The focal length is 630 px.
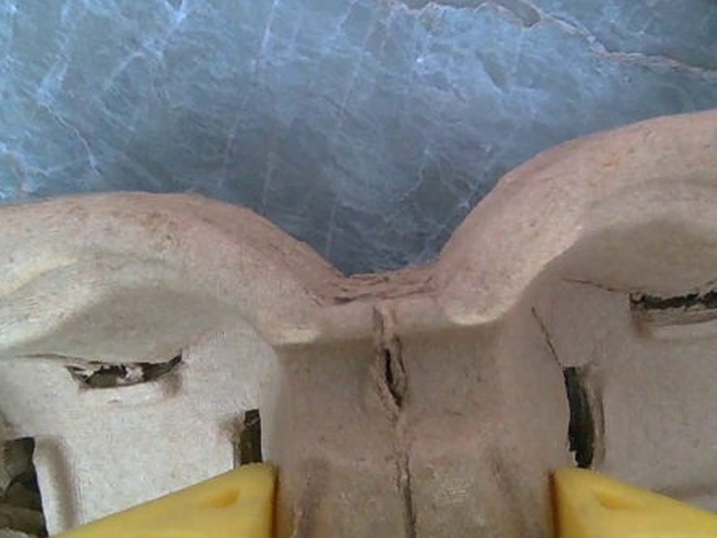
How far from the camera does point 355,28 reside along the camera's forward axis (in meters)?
0.14

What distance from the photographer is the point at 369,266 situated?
14.8cm

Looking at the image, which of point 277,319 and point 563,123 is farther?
point 563,123

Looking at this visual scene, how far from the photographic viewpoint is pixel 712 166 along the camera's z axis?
0.07 m

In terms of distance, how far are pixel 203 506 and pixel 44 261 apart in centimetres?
3.6

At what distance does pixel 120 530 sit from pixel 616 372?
0.09 m

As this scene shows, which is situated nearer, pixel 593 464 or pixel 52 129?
pixel 593 464

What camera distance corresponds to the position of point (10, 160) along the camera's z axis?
0.16 m

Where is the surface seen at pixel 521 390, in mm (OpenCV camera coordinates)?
(23, 17, 87)

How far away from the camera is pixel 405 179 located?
145 millimetres

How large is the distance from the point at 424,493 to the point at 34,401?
8.5 centimetres

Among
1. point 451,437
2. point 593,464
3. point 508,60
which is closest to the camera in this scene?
point 451,437

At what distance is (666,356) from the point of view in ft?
0.37

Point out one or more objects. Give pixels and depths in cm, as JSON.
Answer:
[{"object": "cardboard tray", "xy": [672, 203], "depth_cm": 7.3}]

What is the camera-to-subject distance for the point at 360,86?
0.471 ft

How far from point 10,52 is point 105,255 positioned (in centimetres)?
10.1

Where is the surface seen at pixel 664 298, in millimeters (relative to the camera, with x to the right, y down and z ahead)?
(56, 6, 111)

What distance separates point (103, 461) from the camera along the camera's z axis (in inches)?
4.96
